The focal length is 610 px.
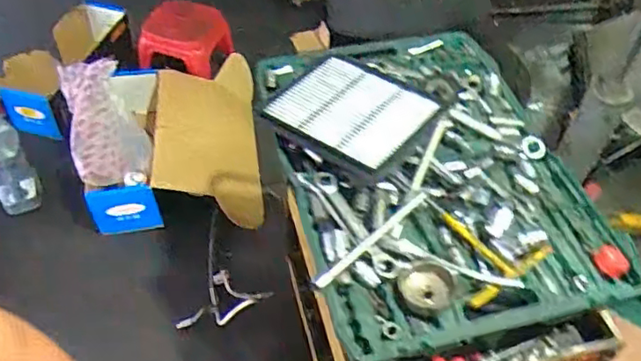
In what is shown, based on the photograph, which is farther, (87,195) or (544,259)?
(87,195)

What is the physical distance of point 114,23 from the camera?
2523mm

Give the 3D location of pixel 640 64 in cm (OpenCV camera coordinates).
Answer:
(123.3, -44.6, 233.7)

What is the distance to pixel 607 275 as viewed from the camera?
2.995 ft

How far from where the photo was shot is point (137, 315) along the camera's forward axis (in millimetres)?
1873

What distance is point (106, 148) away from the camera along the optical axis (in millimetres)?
1909

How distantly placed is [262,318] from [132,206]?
53.8 cm

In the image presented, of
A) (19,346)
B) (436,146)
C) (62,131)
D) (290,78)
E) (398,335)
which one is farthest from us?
(62,131)

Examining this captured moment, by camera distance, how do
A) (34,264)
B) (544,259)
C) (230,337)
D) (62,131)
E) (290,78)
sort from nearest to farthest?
1. (544,259)
2. (290,78)
3. (230,337)
4. (34,264)
5. (62,131)

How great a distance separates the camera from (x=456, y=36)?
130.8 cm

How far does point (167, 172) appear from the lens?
6.249ft

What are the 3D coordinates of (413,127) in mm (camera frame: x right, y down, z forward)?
(161, -93, 1053)

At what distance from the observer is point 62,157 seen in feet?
7.381

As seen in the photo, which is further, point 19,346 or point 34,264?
point 34,264

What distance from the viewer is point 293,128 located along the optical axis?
104.7 cm

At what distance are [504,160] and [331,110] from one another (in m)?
0.317

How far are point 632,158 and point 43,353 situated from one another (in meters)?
2.094

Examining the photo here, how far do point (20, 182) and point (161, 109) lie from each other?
0.505 metres

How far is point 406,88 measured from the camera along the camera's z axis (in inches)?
44.98

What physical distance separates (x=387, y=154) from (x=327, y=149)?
10.1 centimetres

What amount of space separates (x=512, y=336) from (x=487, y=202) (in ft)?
0.705

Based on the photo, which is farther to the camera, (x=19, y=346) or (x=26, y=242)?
(x=26, y=242)

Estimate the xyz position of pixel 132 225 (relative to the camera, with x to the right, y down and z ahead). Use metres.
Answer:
(-0.595, 0.143, 1.918)
